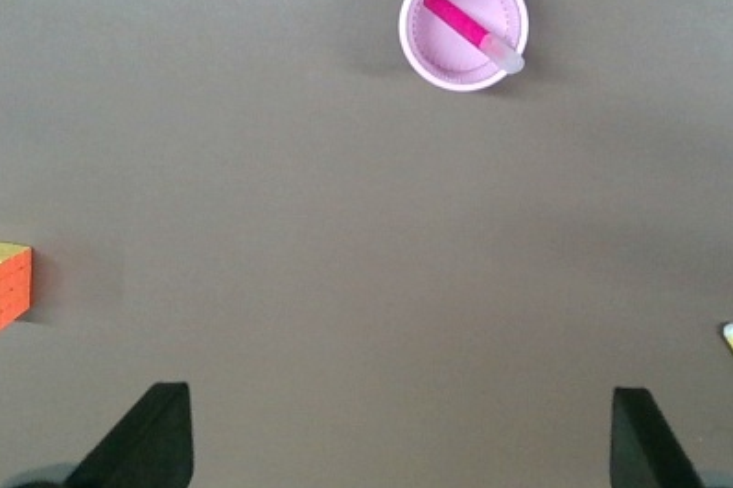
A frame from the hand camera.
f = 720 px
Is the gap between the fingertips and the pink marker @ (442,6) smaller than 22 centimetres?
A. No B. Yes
A
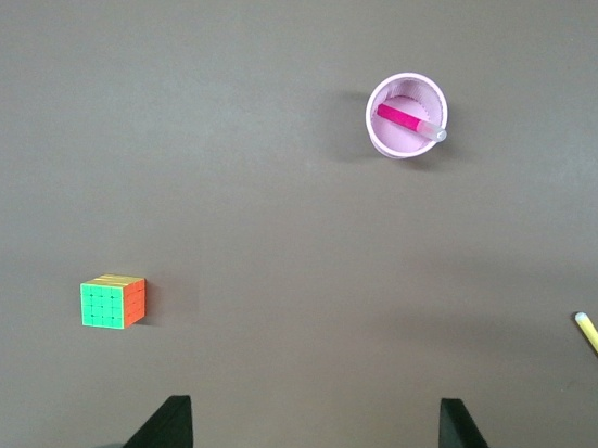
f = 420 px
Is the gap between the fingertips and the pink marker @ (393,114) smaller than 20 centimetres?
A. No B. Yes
A
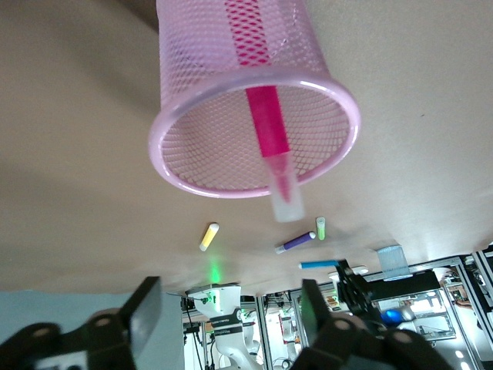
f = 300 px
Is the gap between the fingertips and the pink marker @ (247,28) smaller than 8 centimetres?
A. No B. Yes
A
